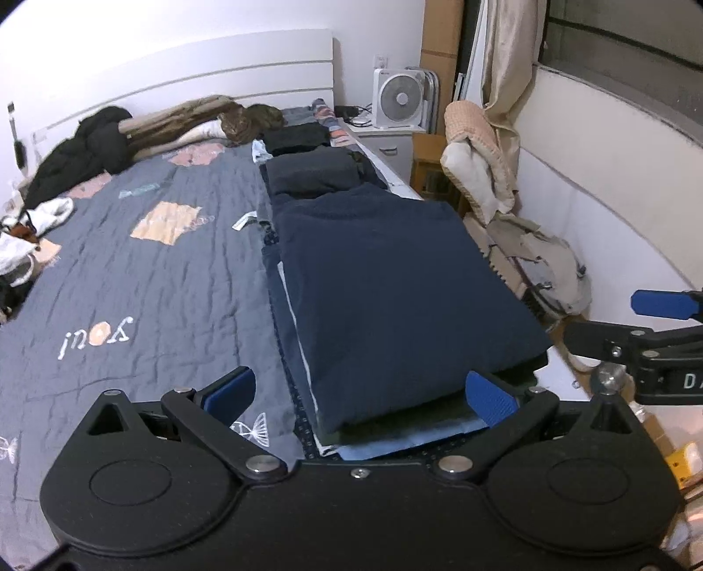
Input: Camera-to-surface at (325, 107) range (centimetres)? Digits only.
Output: 148
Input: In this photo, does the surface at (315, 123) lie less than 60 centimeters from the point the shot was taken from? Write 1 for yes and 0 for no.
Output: 0
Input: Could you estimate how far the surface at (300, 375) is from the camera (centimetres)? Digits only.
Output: 40
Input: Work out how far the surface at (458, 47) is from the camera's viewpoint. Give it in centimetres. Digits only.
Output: 129
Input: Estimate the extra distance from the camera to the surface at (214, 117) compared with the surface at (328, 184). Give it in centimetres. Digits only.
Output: 51
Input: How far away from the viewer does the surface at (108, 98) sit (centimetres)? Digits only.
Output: 106
